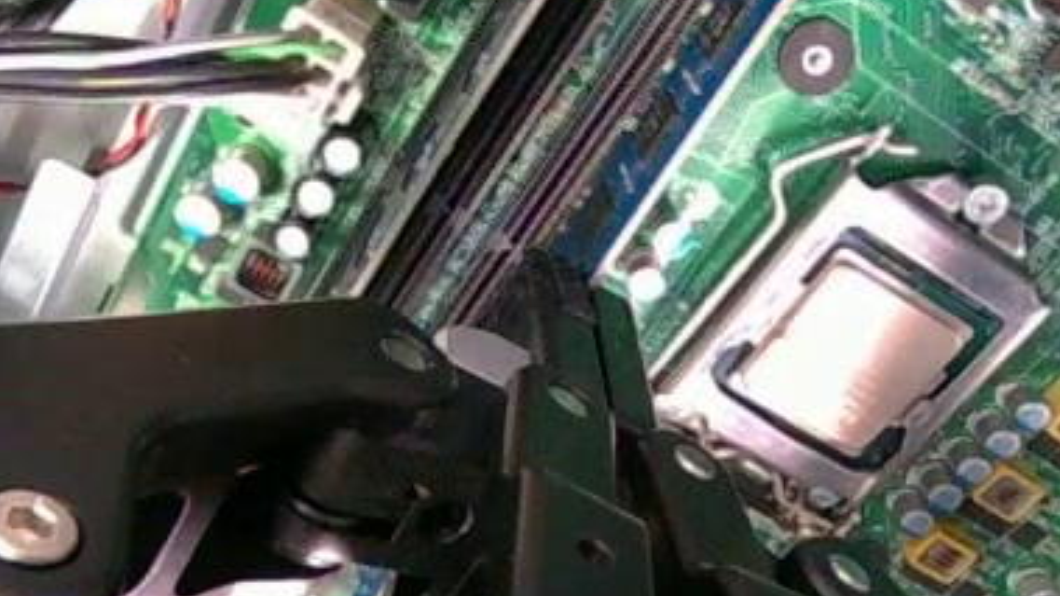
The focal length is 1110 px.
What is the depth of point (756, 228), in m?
0.190
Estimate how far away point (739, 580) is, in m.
0.105
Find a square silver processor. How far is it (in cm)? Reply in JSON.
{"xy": [862, 348], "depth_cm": 19.5}
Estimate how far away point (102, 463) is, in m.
0.084
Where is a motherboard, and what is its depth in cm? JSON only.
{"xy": [963, 166], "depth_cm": 18.2}
